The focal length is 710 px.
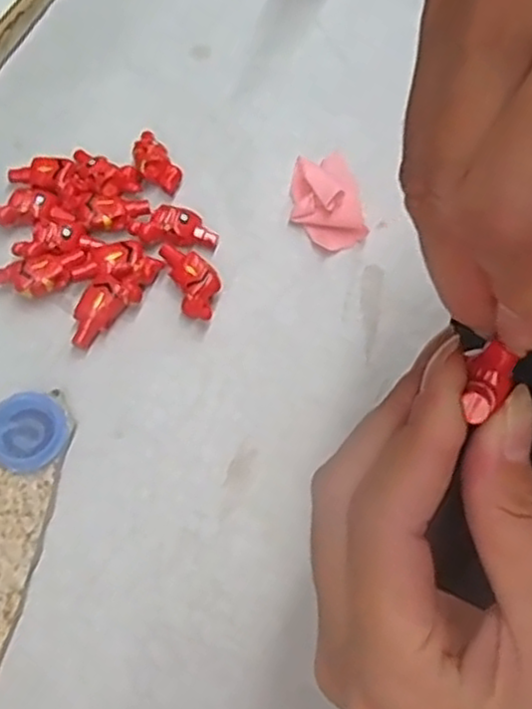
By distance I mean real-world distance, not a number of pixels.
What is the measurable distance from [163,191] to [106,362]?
89mm

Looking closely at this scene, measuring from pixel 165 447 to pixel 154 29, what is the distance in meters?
0.235

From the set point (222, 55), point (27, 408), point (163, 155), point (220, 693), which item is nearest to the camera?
point (220, 693)

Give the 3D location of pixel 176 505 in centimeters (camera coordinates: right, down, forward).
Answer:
(-3.3, 5.4, 26.2)

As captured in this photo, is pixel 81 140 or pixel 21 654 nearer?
pixel 21 654

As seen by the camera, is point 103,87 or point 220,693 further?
point 103,87

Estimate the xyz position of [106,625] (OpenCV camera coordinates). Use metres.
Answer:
(-0.054, 0.091, 0.246)

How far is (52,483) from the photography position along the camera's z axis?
0.259 metres

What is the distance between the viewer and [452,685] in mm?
146

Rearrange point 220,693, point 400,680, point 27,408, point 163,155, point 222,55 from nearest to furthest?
point 400,680 < point 220,693 < point 27,408 < point 163,155 < point 222,55

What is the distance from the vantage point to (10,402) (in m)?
0.266

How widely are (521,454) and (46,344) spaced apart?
0.193 metres

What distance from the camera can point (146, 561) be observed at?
0.833ft

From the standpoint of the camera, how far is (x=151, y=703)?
0.771ft

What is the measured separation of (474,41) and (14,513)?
8.33 inches

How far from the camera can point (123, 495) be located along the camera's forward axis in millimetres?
263

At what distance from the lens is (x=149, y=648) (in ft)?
0.794

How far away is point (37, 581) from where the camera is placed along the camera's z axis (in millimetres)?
248

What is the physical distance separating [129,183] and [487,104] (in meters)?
0.223

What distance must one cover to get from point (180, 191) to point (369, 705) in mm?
238

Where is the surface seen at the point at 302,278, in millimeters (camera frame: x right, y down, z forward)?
(15, -33, 308)

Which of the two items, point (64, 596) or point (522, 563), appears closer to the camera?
point (522, 563)

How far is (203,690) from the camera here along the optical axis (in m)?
0.236
